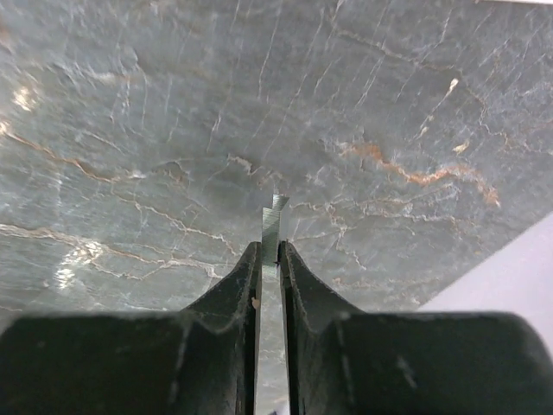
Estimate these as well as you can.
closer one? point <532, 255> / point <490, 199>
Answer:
Point <490, 199>.
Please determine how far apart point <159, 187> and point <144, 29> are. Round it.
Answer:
6 centimeters.
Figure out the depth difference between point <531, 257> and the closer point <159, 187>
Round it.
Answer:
21 centimeters.
